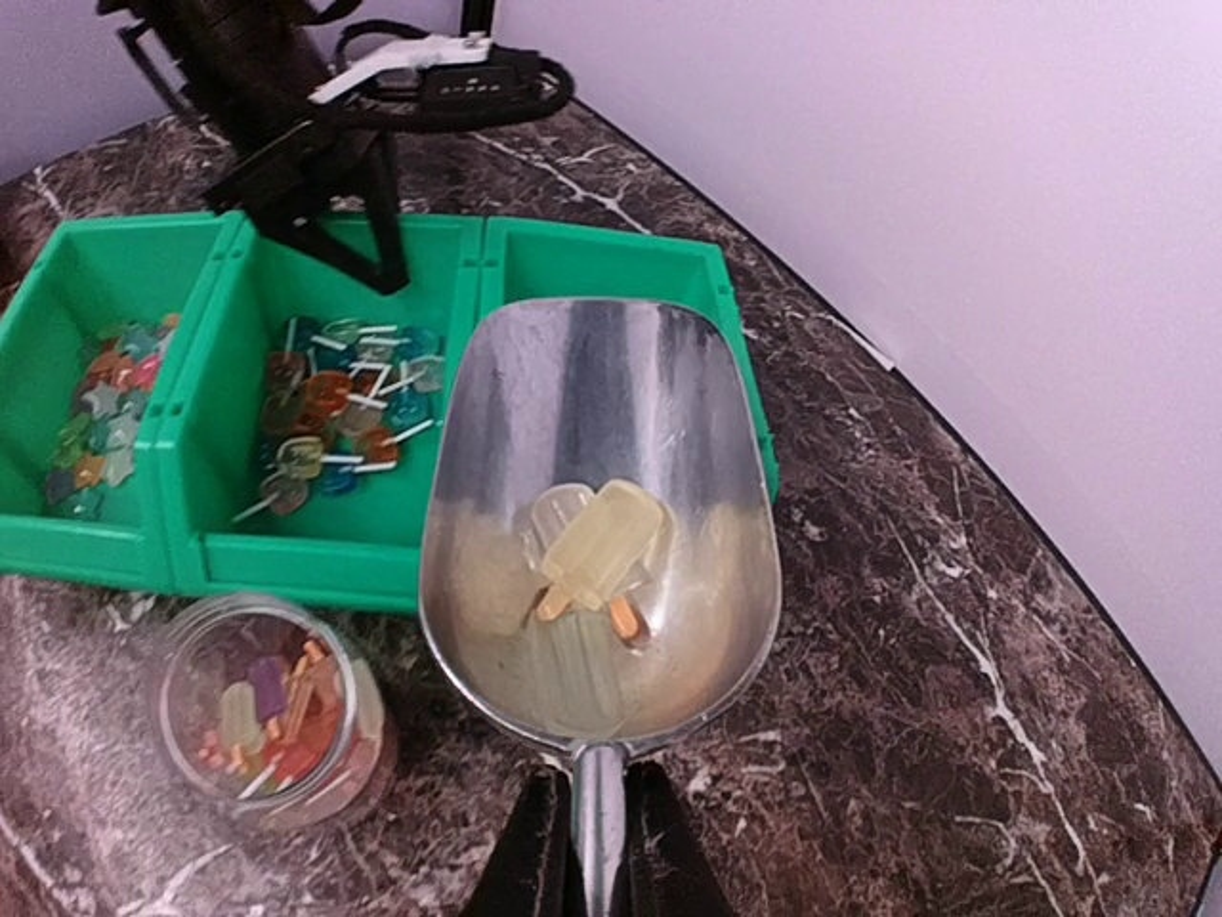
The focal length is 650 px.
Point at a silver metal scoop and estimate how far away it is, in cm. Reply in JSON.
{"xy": [579, 392], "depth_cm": 13.8}
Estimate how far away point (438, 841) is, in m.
0.247
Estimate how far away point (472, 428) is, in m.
0.124
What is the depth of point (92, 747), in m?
0.226
